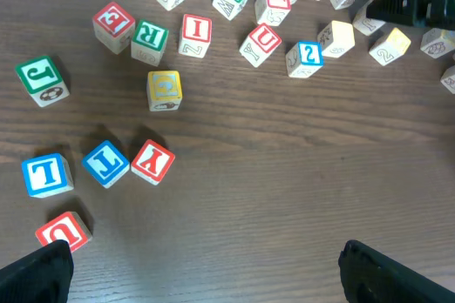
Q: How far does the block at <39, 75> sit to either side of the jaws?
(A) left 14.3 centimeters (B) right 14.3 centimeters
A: A
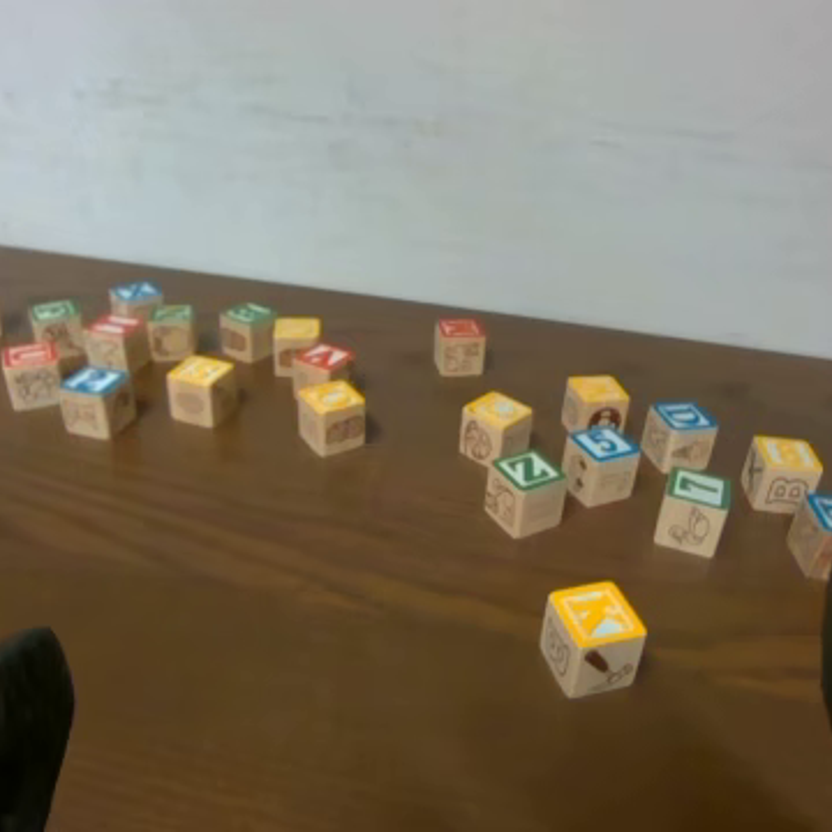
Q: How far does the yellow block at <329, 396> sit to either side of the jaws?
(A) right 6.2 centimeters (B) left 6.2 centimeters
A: B
